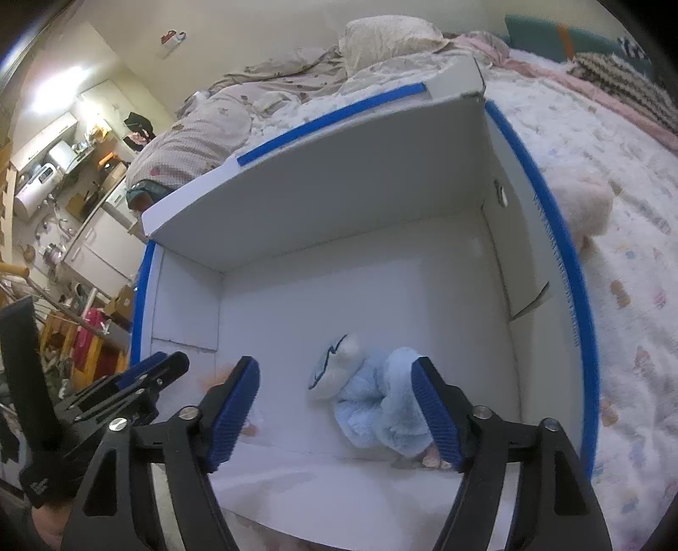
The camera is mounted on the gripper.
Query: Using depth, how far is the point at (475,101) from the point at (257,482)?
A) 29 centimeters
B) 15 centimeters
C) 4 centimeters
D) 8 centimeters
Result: A) 29 centimeters
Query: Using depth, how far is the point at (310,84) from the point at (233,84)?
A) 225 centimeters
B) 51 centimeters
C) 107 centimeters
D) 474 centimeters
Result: B) 51 centimeters
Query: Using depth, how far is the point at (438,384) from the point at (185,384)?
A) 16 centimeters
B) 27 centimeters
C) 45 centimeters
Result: B) 27 centimeters
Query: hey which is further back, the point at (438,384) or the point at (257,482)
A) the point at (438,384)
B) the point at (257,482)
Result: B) the point at (257,482)
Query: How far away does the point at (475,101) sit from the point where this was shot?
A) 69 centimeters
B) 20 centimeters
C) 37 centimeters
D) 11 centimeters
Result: D) 11 centimeters
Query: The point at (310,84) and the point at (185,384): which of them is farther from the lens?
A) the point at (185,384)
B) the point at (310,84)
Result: B) the point at (310,84)
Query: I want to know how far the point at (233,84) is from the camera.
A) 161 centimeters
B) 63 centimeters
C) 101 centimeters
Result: C) 101 centimeters
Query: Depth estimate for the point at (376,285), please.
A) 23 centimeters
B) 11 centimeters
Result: A) 23 centimeters
